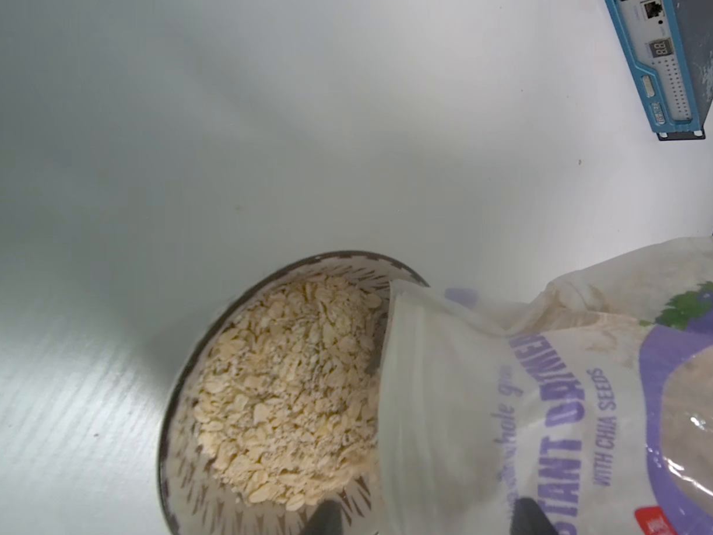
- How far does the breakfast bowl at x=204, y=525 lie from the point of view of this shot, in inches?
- It's roughly 5.1in from the lens.
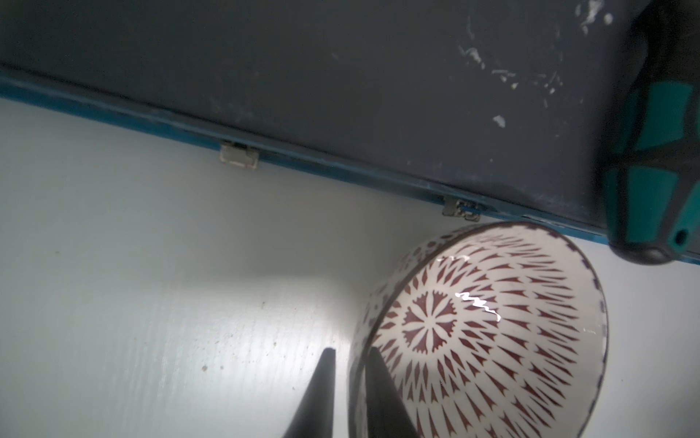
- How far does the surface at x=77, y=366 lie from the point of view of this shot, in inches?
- It's roughly 4.1in from the lens.
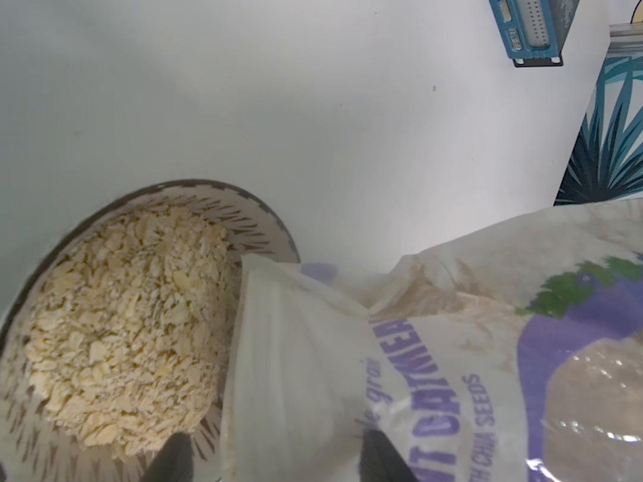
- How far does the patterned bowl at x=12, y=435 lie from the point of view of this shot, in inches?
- It's roughly 4.1in from the lens.
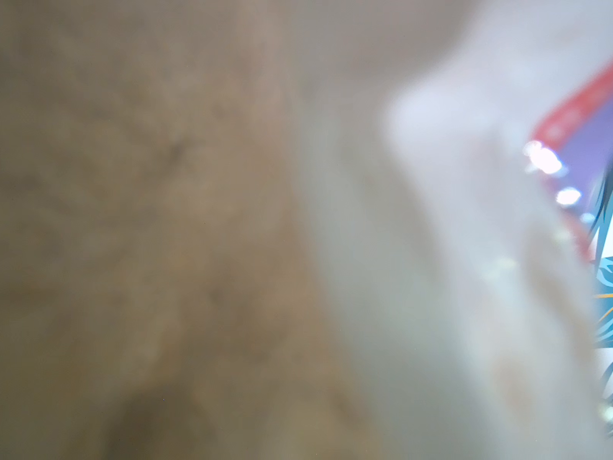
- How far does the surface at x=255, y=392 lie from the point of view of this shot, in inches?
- It's roughly 3.6in from the lens.
